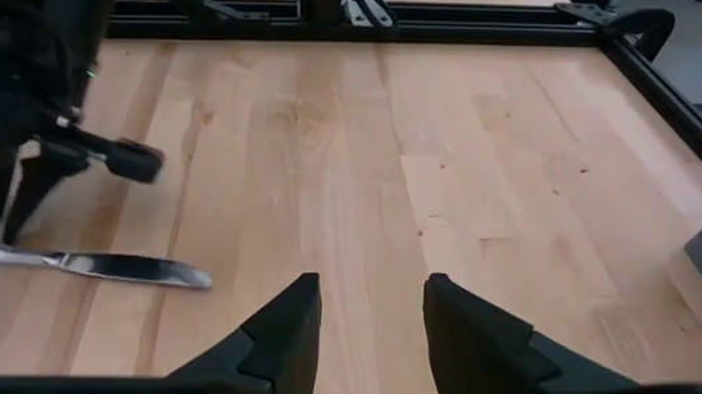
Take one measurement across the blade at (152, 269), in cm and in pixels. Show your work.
True span ~ 10.6 cm
Endpoints: (62, 260), (209, 276)
Span in the image = sqrt((209 - 62)**2 + (276 - 260)**2) = 148 px
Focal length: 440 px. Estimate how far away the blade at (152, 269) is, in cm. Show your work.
Depth = focal length * true span / span in the image = 440 * 10.6 / 148 = 31.5 cm
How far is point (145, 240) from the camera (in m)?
0.330
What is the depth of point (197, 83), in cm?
47.3
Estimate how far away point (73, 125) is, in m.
0.291
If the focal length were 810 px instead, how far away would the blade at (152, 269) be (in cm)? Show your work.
Depth = focal length * true span / span in the image = 810 * 10.6 / 148 = 58.0 cm
